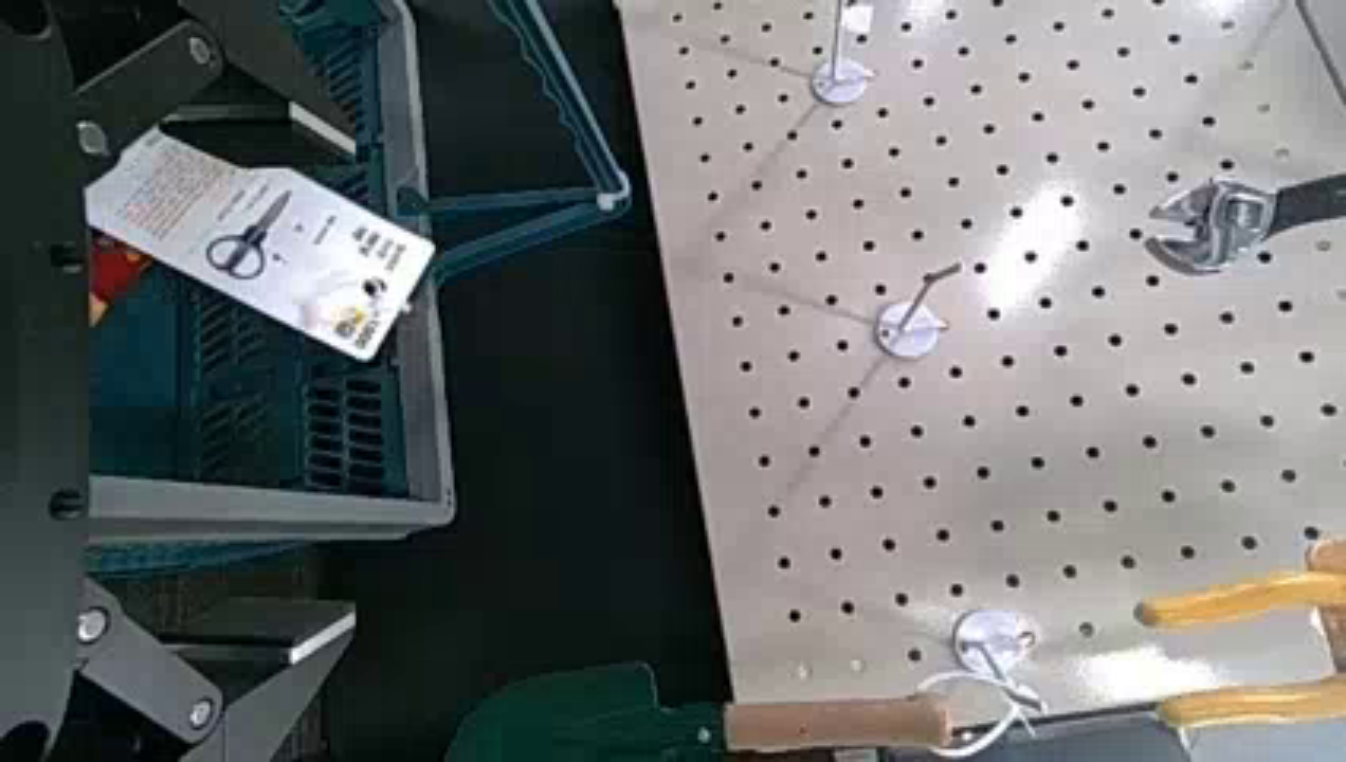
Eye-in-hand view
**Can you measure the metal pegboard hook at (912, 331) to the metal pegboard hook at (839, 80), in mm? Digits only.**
176

